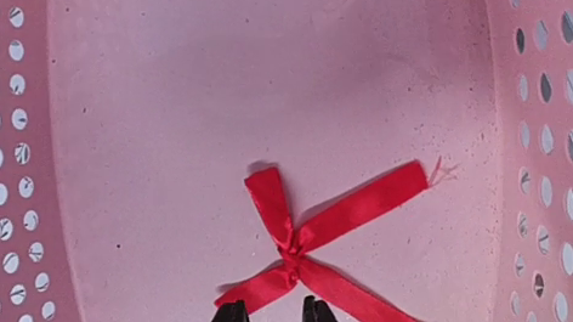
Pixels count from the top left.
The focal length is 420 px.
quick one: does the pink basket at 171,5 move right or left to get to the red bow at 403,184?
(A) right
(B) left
A

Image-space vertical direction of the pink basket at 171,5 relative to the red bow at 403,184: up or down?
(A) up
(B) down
A

